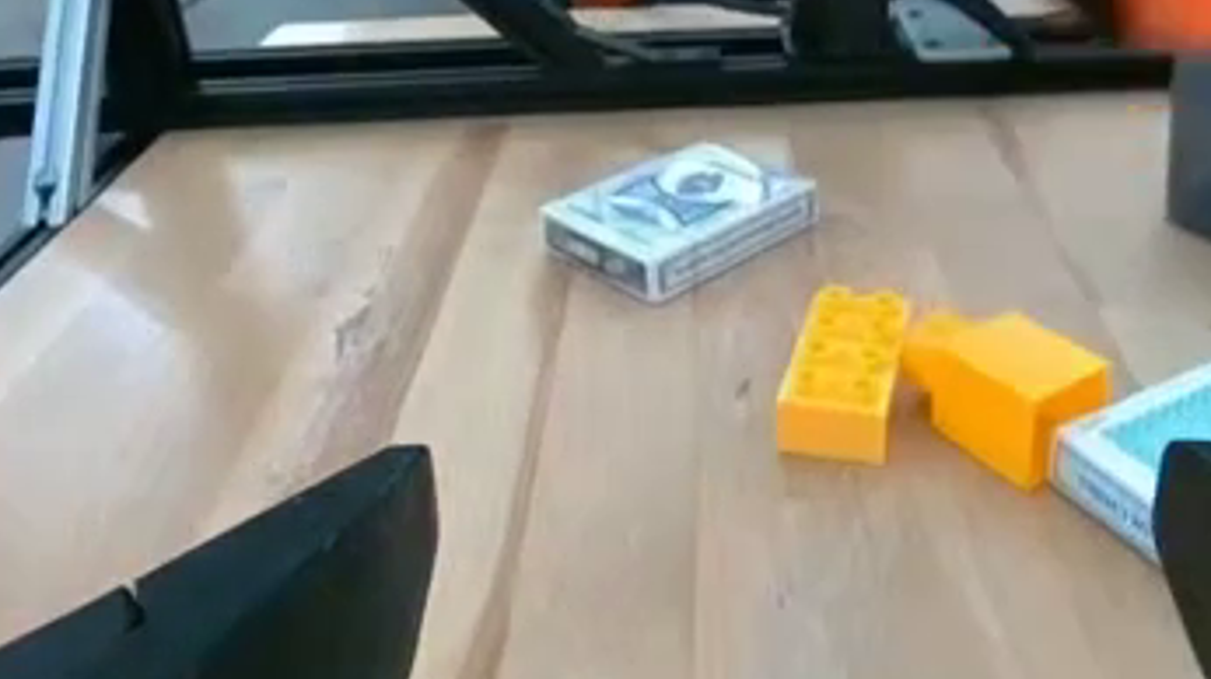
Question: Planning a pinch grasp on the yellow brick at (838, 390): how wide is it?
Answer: 3.1cm

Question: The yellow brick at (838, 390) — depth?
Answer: 32.7cm

